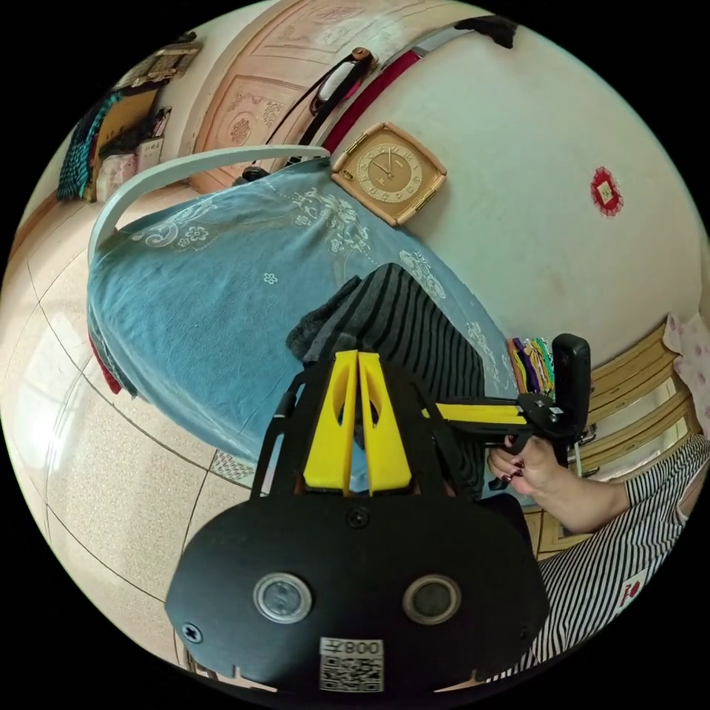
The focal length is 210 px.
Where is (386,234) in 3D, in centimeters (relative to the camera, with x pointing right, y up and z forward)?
(16.1, 69.7, 100.4)

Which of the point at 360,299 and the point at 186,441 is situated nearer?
the point at 360,299

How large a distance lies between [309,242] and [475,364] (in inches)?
27.65

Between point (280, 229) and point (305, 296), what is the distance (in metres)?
0.27

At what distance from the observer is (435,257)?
1333 millimetres

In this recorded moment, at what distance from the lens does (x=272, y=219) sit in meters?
0.54

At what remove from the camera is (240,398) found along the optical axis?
329mm

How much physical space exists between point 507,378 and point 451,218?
3.974 feet

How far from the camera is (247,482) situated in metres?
0.89

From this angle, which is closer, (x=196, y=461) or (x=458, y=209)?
(x=196, y=461)

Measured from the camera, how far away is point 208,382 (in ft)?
0.99

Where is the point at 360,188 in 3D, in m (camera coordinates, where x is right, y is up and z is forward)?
(0.022, 1.038, 0.995)

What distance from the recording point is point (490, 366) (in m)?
1.13

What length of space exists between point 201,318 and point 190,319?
0.070 feet

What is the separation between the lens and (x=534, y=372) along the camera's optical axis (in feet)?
4.34

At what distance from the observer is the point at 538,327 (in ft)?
5.15

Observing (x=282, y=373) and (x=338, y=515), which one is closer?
(x=338, y=515)

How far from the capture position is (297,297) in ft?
1.57

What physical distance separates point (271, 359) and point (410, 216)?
1222mm

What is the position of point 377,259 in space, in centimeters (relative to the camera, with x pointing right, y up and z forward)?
(8.7, 43.0, 81.4)

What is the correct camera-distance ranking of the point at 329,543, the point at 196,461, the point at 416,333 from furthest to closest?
the point at 196,461 > the point at 416,333 > the point at 329,543

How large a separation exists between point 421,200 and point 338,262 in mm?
880

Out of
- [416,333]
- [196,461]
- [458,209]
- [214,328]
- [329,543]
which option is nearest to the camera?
[329,543]
